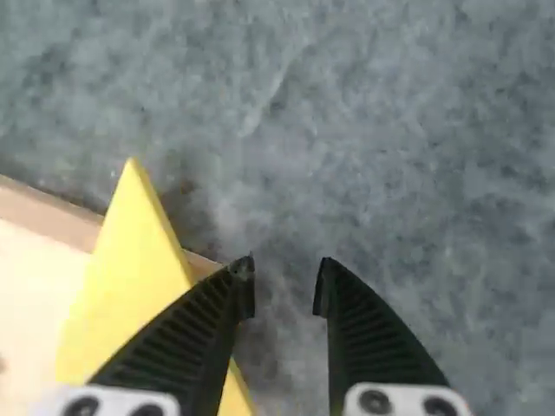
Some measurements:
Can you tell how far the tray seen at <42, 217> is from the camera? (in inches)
4.7 in
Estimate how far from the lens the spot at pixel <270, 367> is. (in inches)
5.5 in
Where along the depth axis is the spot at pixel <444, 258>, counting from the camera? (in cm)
13.5 cm
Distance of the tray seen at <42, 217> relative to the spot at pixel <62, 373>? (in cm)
5.3 cm
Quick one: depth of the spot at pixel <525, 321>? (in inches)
5.6 in
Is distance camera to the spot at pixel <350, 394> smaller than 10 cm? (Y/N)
Y
